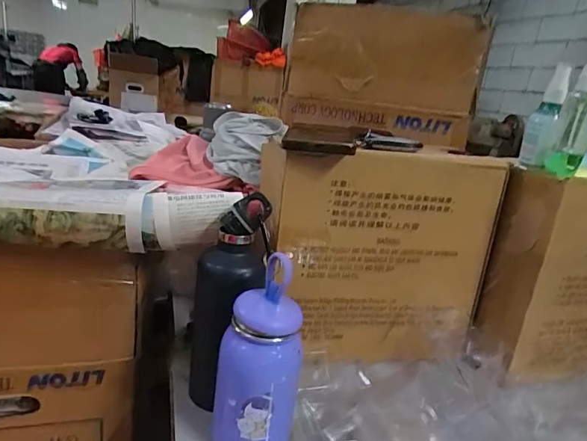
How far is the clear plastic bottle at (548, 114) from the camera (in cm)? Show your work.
Endpoints: (561, 62), (528, 166)
Real size ≈ 13.2 cm
Size in the image = √((561 - 528)² + (166 - 62)²) = 109 px
Focal length ≈ 450 px
Depth = focal length × real size / size in the image = 450 × 13.2 / 109 = 54.5 cm
